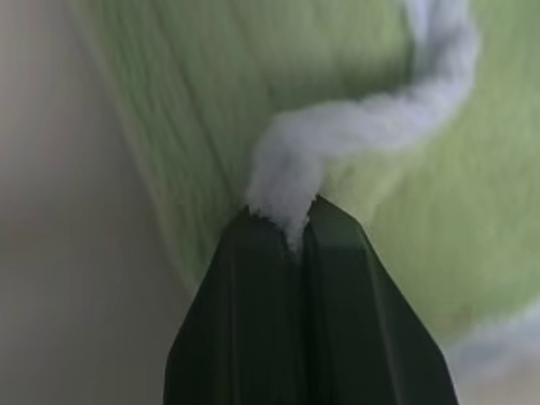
the white edging at 387,109 distance from viewpoint (centimetres) = 12.1
true distance the spot at 267,351 to the white edging at 387,109 (centimetres) = 5.0
the spot at 117,167 camera range (centimetres) = 13.9
